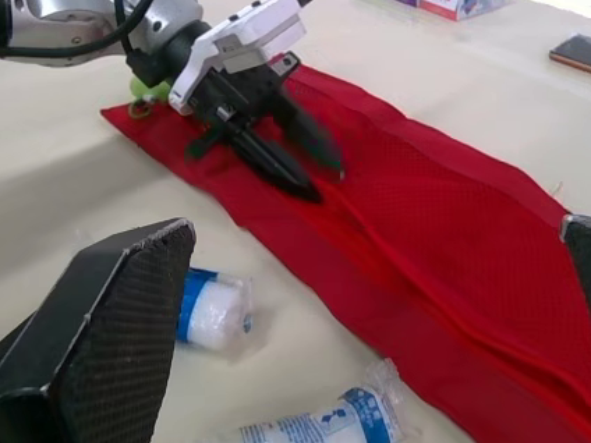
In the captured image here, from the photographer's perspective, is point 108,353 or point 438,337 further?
point 438,337

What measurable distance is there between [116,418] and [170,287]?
26 mm

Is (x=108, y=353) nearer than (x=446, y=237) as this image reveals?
Yes

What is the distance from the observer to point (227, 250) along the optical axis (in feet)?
1.068

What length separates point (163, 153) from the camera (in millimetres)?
390

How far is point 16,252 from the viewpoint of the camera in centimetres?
32.6

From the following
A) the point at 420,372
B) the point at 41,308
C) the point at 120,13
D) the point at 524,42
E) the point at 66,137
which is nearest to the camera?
the point at 41,308

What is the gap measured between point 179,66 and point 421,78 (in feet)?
0.795

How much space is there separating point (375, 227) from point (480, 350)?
0.317 ft

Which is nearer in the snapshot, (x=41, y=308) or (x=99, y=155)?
(x=41, y=308)

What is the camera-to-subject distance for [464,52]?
54.5 centimetres

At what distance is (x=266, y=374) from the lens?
262 mm

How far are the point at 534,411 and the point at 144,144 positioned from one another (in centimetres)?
30.5

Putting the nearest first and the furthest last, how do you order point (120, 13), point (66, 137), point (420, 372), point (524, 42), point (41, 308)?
1. point (41, 308)
2. point (420, 372)
3. point (120, 13)
4. point (66, 137)
5. point (524, 42)

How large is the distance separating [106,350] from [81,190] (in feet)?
1.076

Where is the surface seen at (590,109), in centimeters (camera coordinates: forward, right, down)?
(45.6, 25.6, -9.7)

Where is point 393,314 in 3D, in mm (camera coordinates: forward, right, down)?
(279, 50, 47)

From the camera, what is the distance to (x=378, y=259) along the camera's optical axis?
1.001 feet

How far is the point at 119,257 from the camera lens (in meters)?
0.076

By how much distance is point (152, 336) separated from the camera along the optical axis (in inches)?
3.24

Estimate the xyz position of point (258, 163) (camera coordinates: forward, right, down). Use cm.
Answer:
(35.3, -2.4, -3.8)

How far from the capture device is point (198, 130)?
40.6 cm

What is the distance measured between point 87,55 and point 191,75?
6.9cm
